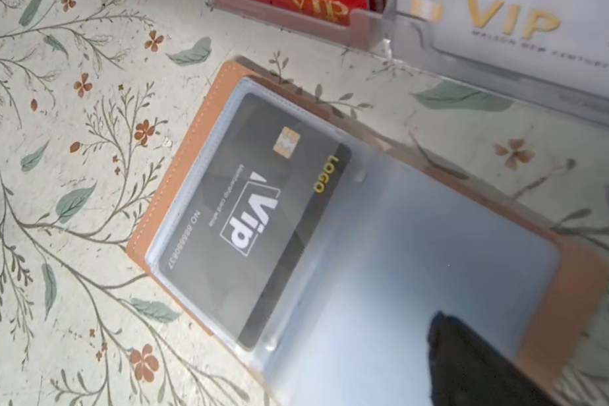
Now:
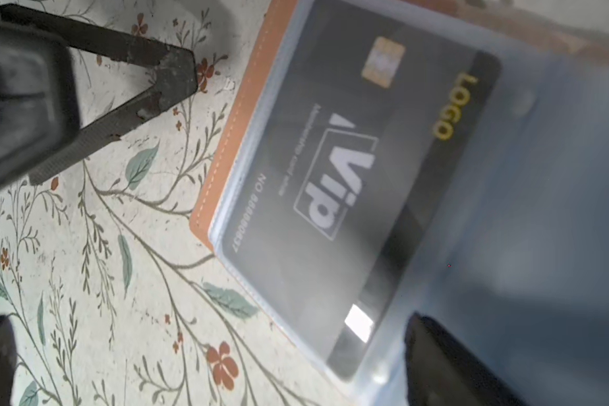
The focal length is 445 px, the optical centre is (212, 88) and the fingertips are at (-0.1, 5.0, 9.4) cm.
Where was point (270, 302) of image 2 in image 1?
[196, 304]
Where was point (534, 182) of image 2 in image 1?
[363, 219]
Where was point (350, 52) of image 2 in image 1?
[266, 133]
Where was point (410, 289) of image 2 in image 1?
[294, 286]
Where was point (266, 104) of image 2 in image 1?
[203, 161]
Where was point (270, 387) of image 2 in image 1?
[186, 372]
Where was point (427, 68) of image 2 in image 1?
[312, 150]
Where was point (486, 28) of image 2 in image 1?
[344, 131]
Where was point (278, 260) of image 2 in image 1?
[205, 271]
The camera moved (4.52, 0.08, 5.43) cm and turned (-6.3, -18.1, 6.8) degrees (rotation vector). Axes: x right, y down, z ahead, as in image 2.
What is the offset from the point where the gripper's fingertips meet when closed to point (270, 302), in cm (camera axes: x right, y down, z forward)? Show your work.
Match in image 1: (196, 304)
Lens distortion: small
Without the rotation = (196, 304) rotated by (6.3, 18.1, -6.8) degrees = (361, 247)
Disparity in x = 361 - 270 = 91 px
Pixels from centre = 361 - 212 = 149 px
Depth = (focal length * move right - pixels from centre * move ahead) / disparity = (445 * 4.52 - 149 * 5.43) / 91 = (2011.4 - 809.07) / 91 = 1202.33 / 91 = 13.2 cm
Right of the camera: about 1.7 cm
Down from the camera: about 6.0 cm
From the fingertips = (right, down, depth) - fingertips = (1.7, 6.0, 13.2) - (-0.1, 5.0, 9.4) = (1.8, 1.0, 3.8) cm
Would closing now pinch that exact spot? no
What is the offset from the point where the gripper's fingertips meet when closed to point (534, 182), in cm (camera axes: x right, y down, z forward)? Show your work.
Match in image 1: (363, 219)
Lens distortion: small, but non-square pixels can throw off triangulation
Estimated depth: about 9.1 cm
Right of the camera = (x - centre x) * depth / focal length = (534 - 212) * 9.1 / 445 = 6.6 cm
Down from the camera = (y - centre y) * depth / focal length = (182 - 88) * 9.1 / 445 = 1.9 cm
From the fingertips = (right, down, depth) - fingertips = (6.6, 1.9, 9.1) - (-0.1, 5.0, 9.4) = (6.7, -3.1, -0.3) cm
Would closing now pinch that exact spot? no
